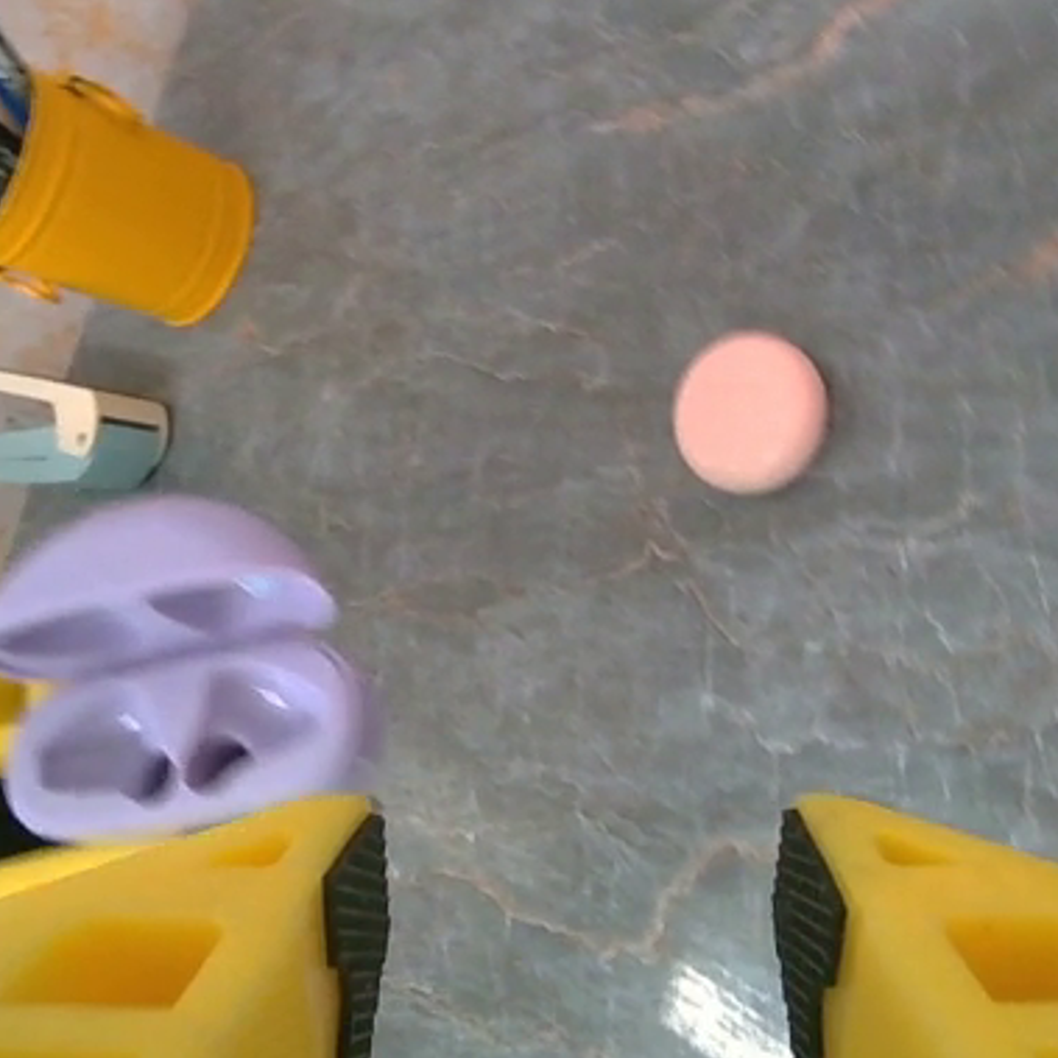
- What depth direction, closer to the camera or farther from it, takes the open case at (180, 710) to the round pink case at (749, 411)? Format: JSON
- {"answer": "farther"}
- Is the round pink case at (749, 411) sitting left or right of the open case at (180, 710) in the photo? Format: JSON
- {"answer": "right"}
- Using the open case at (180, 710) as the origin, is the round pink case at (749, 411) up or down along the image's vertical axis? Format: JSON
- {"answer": "up"}
